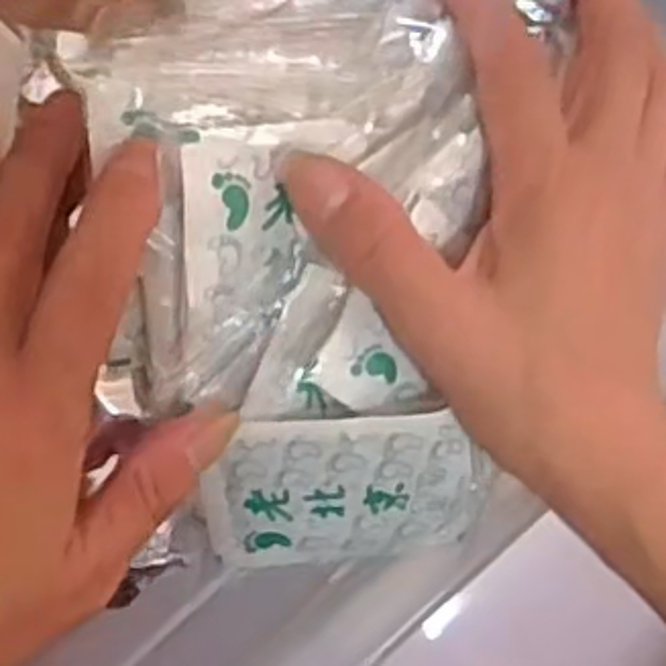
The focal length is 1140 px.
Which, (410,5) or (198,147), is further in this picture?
(410,5)

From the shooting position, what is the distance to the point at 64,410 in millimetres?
279

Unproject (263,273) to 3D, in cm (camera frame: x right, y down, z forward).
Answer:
(-1.8, -1.5, 31.0)

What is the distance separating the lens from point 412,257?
0.982 ft

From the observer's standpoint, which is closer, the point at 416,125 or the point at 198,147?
the point at 198,147

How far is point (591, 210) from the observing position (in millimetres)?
314

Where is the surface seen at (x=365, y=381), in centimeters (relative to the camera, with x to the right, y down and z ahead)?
(0.9, 1.4, 31.6)

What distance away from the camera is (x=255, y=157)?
30.3cm

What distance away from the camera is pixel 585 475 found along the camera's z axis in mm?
305

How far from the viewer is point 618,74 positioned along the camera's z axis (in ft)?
1.115

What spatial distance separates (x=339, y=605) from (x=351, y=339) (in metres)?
0.101

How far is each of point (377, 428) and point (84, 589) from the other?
9.1 centimetres

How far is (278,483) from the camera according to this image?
0.325m

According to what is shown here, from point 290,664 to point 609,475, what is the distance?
0.418ft

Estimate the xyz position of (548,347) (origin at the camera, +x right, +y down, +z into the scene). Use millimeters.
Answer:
(58, 4, 306)

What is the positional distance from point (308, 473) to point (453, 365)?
54 mm

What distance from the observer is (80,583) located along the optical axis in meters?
0.284

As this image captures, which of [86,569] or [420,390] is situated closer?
[86,569]

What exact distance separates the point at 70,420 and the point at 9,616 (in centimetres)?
5.0

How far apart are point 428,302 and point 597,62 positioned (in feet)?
0.311

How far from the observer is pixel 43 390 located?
10.89 inches
